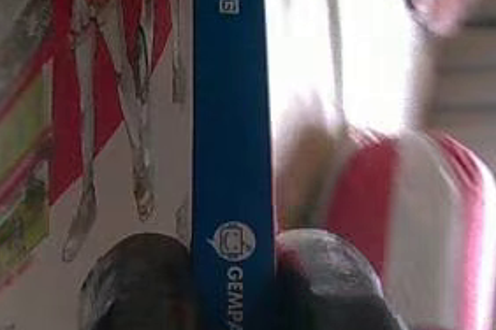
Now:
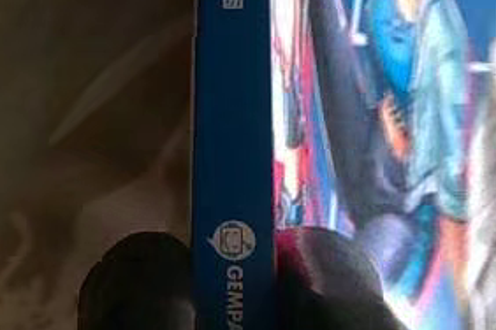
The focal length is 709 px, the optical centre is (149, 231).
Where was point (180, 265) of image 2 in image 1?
on the gripper
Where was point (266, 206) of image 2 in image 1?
on the gripper
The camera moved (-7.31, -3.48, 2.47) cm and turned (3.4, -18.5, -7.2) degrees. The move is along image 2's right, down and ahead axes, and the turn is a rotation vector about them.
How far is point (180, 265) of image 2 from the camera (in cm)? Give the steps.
Match in image 1: it moves with the camera, so can't triangulate
Depth ≈ 8.2 cm
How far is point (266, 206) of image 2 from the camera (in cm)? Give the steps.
Match in image 1: it moves with the camera, so can't triangulate
Depth ≈ 8.5 cm
